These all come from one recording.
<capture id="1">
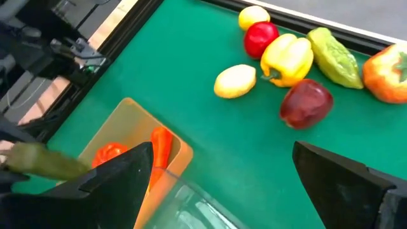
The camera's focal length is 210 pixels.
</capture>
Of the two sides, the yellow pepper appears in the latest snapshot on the right.
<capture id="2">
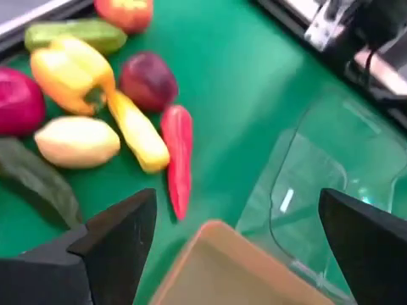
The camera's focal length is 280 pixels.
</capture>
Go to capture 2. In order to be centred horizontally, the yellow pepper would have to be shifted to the right.
